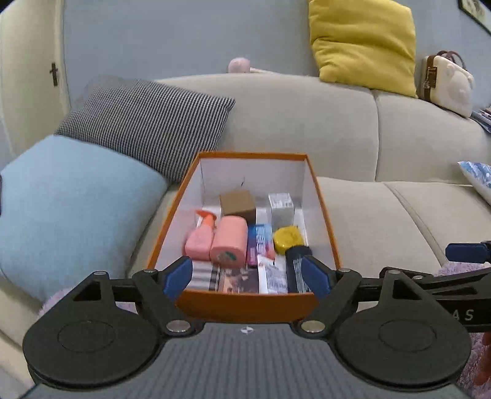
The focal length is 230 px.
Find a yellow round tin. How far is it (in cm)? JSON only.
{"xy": [288, 239], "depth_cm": 38.0}
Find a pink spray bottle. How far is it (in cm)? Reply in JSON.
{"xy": [199, 236], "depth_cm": 36.8}
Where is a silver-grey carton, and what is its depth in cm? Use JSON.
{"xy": [281, 207], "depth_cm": 41.1}
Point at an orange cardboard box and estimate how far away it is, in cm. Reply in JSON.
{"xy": [245, 302], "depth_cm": 21.8}
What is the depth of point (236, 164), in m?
0.474
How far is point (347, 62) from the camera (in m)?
0.608
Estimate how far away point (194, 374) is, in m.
0.042
